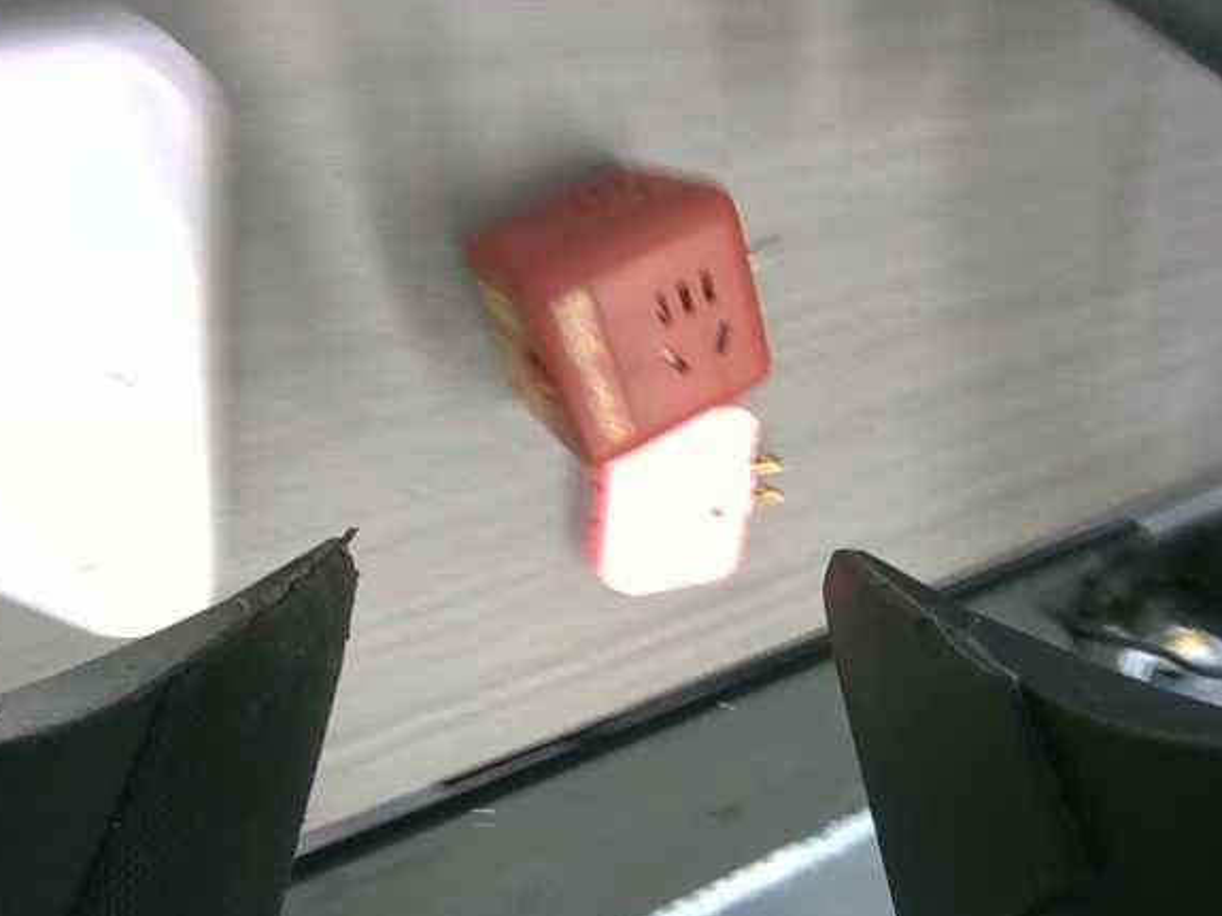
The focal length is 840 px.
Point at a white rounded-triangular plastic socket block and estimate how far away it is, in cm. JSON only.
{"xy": [77, 124], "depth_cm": 14.5}
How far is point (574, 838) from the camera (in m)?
0.337
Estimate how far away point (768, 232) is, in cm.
26.6
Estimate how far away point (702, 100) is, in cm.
23.9
